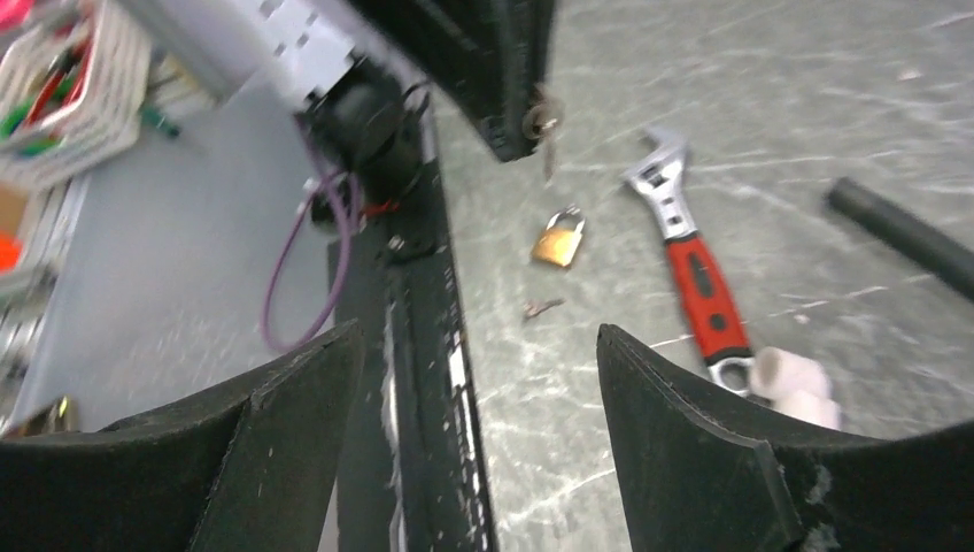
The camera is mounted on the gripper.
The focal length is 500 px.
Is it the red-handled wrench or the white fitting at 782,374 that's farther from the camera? red-handled wrench
